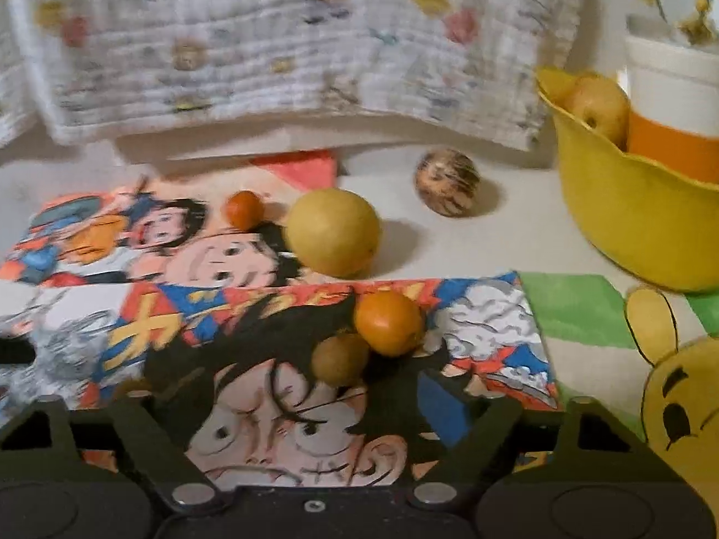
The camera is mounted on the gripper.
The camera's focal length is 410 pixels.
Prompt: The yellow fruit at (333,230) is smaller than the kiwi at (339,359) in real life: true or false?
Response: false

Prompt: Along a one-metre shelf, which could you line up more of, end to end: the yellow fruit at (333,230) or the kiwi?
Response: the kiwi

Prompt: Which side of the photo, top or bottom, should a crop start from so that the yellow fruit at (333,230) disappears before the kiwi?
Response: top

